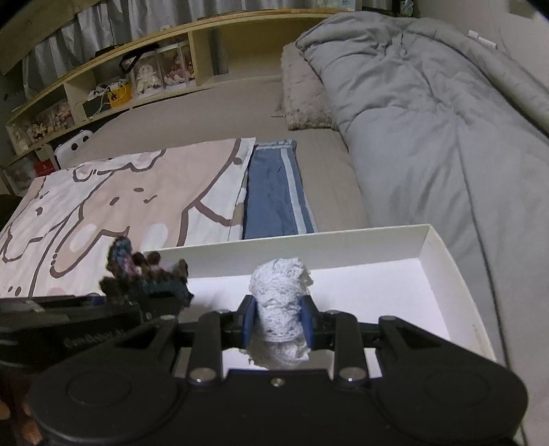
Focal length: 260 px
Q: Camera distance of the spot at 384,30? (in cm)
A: 44.1 cm
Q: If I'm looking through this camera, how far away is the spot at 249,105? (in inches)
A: 27.9 in
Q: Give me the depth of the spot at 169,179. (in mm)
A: 422 mm
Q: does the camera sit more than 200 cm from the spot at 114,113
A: no
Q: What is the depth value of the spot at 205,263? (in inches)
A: 10.2 in
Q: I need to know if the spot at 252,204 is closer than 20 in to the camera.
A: yes
